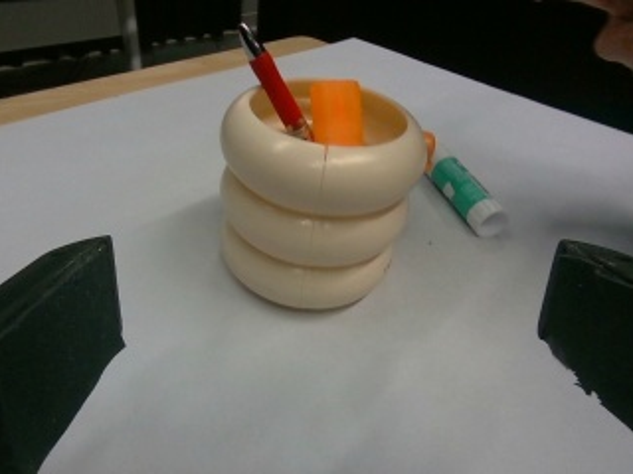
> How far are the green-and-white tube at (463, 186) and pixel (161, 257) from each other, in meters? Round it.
It comes to 0.22 meters.
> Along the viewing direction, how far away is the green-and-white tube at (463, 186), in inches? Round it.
Somewhere near 13 inches.
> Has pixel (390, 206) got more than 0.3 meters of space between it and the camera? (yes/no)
no
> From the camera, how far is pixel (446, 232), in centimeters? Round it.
About 32 centimeters.
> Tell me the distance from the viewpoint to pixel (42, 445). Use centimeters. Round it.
Roughly 6 centimeters.
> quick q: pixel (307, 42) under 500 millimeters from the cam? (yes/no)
no
